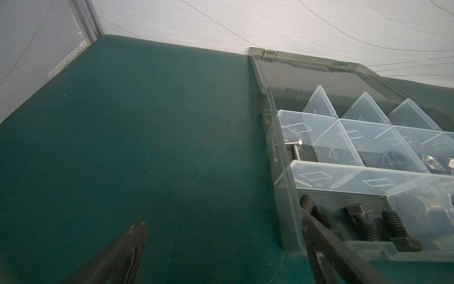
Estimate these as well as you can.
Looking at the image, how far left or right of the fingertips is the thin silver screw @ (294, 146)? Right by 10.0 cm.
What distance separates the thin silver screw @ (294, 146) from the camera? 22.2 cm.
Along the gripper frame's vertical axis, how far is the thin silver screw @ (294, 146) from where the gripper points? Down by 2.2 cm.
